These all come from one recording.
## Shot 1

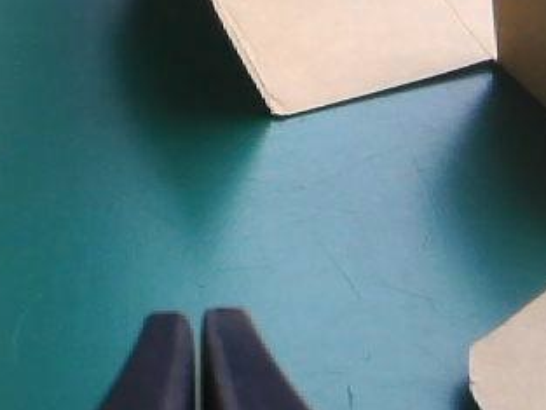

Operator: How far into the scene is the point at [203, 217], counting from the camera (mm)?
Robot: 337
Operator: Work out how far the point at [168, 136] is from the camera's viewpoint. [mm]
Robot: 365
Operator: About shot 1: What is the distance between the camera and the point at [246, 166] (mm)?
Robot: 355
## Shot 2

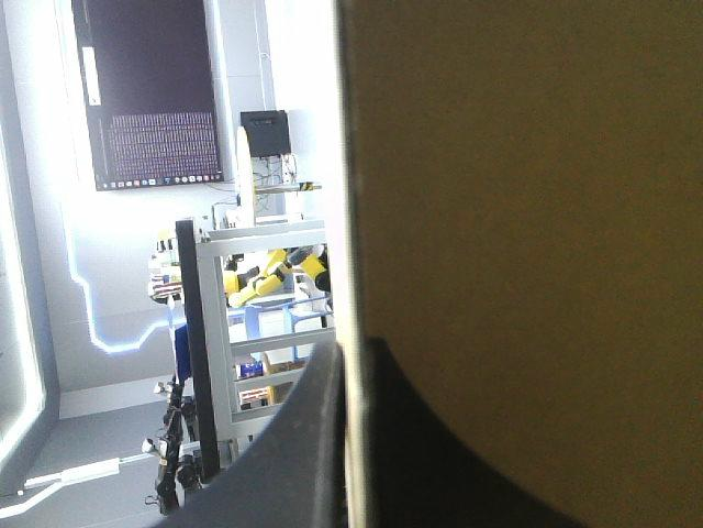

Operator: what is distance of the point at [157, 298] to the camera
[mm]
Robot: 2607
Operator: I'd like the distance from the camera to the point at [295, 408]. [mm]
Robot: 87
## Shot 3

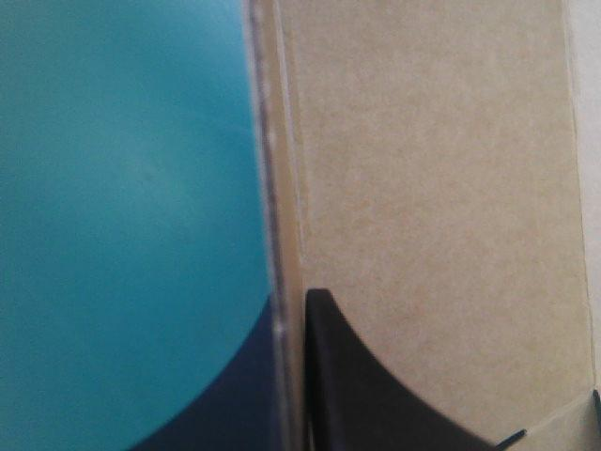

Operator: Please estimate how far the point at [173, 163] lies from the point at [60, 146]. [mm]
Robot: 100
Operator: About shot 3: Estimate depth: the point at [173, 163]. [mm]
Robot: 335
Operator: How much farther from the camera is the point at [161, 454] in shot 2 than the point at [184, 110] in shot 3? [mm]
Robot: 1625
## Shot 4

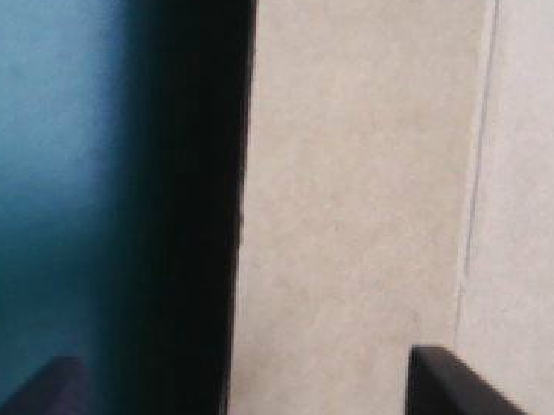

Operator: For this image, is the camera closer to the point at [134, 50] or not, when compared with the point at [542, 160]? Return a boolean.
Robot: true
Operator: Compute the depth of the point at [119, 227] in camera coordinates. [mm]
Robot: 166
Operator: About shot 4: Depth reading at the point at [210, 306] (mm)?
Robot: 180
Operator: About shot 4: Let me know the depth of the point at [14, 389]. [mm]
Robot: 160
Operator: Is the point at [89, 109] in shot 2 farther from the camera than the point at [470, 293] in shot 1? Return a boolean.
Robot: true
